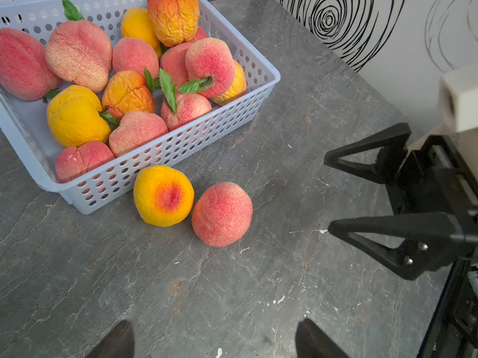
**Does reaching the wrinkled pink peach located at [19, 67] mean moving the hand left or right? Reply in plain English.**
Pretty sure it's left.

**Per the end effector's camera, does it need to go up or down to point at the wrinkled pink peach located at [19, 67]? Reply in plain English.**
It has to go up to point at the wrinkled pink peach located at [19, 67].

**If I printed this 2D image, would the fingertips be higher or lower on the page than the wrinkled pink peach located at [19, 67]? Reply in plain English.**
The fingertips are lower in the 2D image.

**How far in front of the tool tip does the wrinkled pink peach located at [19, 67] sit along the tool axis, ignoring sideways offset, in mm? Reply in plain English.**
247 millimeters in the pointing direction.

